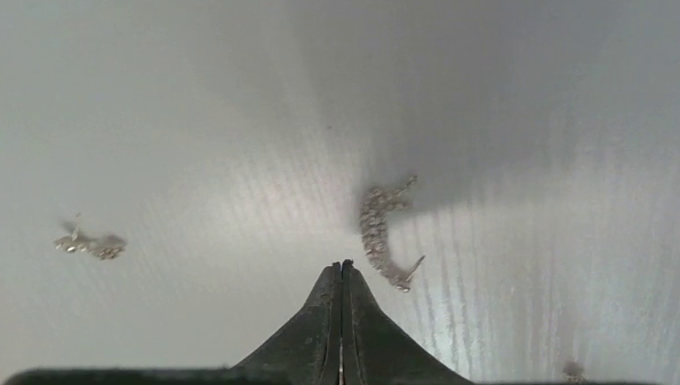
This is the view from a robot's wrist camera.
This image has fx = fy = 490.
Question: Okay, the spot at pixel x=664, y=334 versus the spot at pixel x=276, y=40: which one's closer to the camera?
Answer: spot at pixel x=276, y=40

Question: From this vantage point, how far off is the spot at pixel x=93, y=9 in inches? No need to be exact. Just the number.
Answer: 6

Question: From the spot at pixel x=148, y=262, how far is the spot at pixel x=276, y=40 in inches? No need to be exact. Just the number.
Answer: 4

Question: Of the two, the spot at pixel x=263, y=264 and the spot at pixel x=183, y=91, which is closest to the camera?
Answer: spot at pixel x=183, y=91

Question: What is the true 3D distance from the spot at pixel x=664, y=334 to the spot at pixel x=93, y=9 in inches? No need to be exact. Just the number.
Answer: 8

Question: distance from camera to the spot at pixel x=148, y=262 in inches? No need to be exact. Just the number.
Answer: 7

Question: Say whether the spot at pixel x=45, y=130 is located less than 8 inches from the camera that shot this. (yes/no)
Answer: Yes

